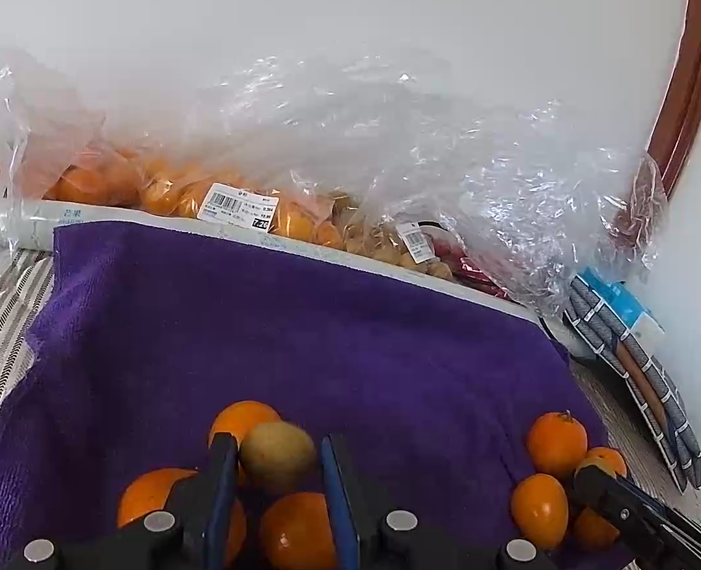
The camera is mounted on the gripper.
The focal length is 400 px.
Operator: Kindly provide the distance between the spot at pixel (19,68) and the spot at pixel (488,498). Give it in mm. Just the number.
Robot: 347
Operator: How far is the spot at pixel (284,146) from me, looking through this camera in mm? Just the number.
Robot: 340
Operator: distance from camera to the spot at pixel (488,498) in mm? Just the number.
Robot: 183
Operator: Which is at a greater distance from the camera, the spot at pixel (351,513) or the spot at pixel (457,27)?
Robot: spot at pixel (457,27)
